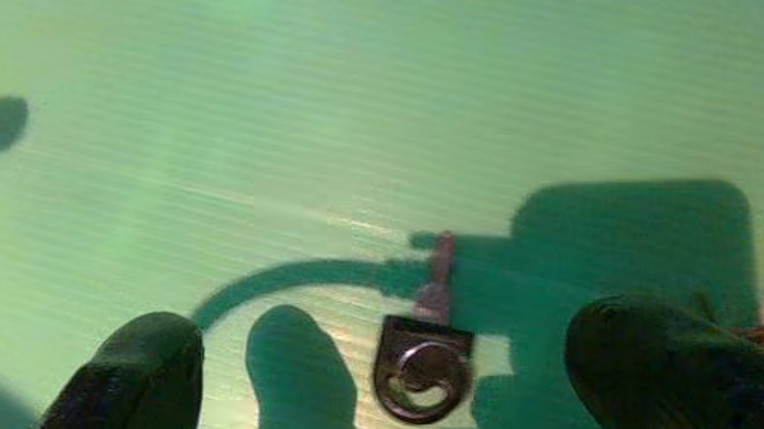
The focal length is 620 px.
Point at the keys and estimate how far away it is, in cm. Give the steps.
Location: (423, 356)
Opposite edges: (381, 325), (471, 332)
Apparent size = sqrt((471 - 381)**2 + (332 - 325)**2) = 90 px
True size ~ 1.8 cm
Depth = focal length * true size / apparent size = 620 * 1.8 / 90 = 12.4 cm
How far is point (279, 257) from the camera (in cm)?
13.6
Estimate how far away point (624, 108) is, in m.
0.13
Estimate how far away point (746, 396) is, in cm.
6.6
